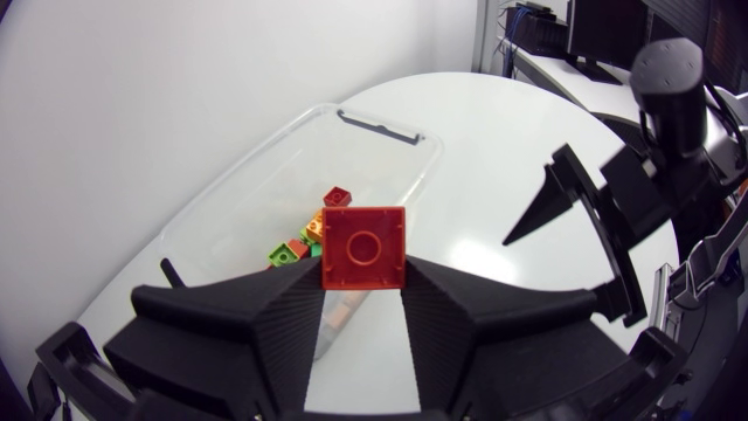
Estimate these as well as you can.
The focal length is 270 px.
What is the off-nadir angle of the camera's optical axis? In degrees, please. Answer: 38 degrees
